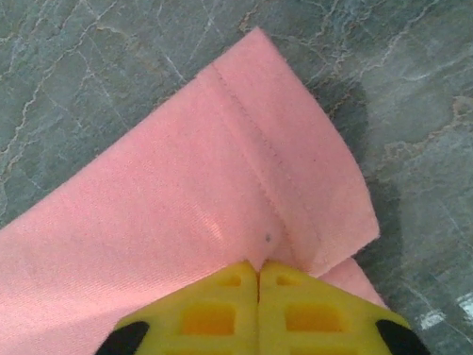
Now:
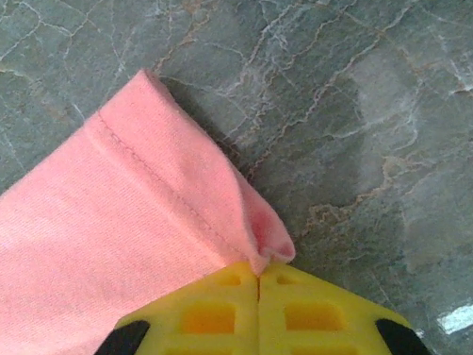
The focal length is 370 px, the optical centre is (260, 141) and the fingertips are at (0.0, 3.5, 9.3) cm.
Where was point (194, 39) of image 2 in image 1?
out of view
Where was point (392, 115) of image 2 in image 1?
[462, 59]
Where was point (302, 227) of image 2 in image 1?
[379, 162]
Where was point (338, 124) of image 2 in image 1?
[412, 67]
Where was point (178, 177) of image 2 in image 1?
[270, 122]
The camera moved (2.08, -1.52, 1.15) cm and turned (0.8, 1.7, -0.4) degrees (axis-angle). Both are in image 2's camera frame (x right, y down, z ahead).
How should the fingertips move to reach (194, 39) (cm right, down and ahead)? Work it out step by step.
In image 1: out of view, so can't triangulate
Estimated depth ≈ 10.2 cm
Right of the camera = (x - centre x) · depth / focal length = (194 - 260) · 10.2 / 370 = -1.8 cm
Down from the camera = (y - centre y) · depth / focal length = (39 - 141) · 10.2 / 370 = -2.8 cm
From the fingertips = (right, down, depth) - fingertips = (-1.8, -2.8, 10.2) - (0.0, 3.5, 9.3) = (-1.8, -6.3, 0.9) cm
If I closed now, would that point be between the fingertips? no
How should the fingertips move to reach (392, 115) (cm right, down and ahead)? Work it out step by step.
In image 1: (462, 59)
Lens distortion: small
Corrected for the turn = (462, 59) rotated by (-0.8, -1.7, 0.4) degrees = (448, 67)
Parallax in x = 448 - 392 = 56 px
Pixels from centre = 448 - 260 = 188 px
Depth = (focal length · move right - pixels from centre · move ahead) / parallax = (370 · 2.08 - 188 · 1.15) / 56 = (769.6 - 216.2) / 56 = 553.4 / 56 = 9.9 cm
Right of the camera = (x - centre x) · depth / focal length = (392 - 260) · 9.9 / 370 = 3.5 cm
Down from the camera = (y - centre y) · depth / focal length = (115 - 141) · 9.9 / 370 = -0.7 cm
From the fingertips = (right, down, depth) - fingertips = (3.5, -0.7, 9.9) - (0.0, 3.5, 9.3) = (3.5, -4.2, 0.6) cm
If I closed now, would that point be between the fingertips? no
